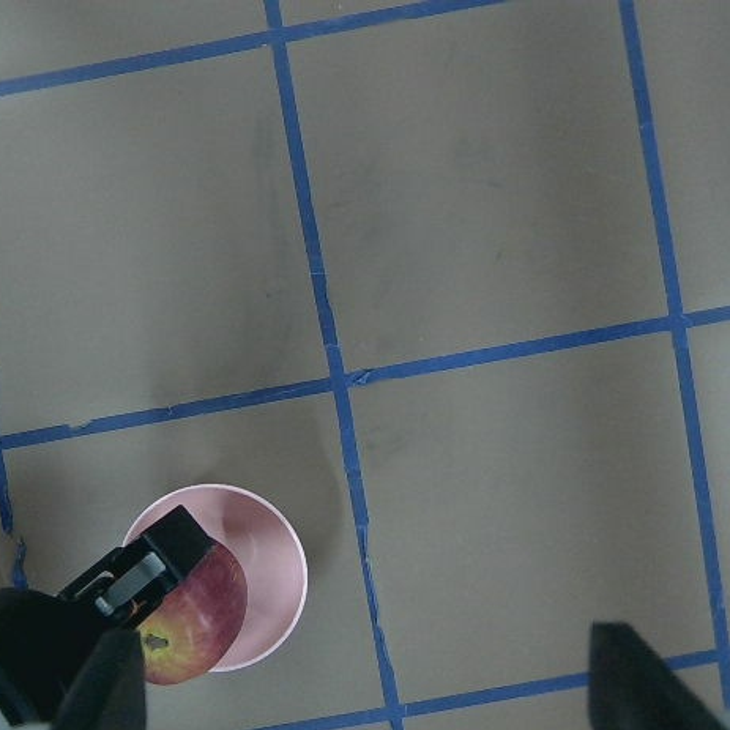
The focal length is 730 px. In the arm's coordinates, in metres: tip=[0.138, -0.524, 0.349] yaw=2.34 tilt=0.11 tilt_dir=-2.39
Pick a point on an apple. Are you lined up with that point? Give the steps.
Apple: at (189, 631)
Spot straight below the gripper: (329, 468)
Error right in the picture ~ -0.081 m
Error up in the picture ~ -0.075 m
Picture right, in the arm's axes = (cos(yaw), sin(yaw)) = (cos(2.34), sin(2.34)) = (-0.696, 0.718)
Picture up, in the arm's axes = (-sin(yaw), cos(yaw)) = (-0.718, -0.696)
Move = error right * picture right + error up * picture up = -0.081 * (-0.696, 0.718) + (-0.075) * (-0.718, -0.696) = (0.110, -0.006) m
New position = tip + move = (0.138, -0.524) + (0.110, -0.006) = (0.248, -0.530) m
Length of the move = sqrt(0.110**2 + (-0.006)**2) = 0.110 m
Lined up (within 0.02 m)? 0.110 >= 0.02, so no
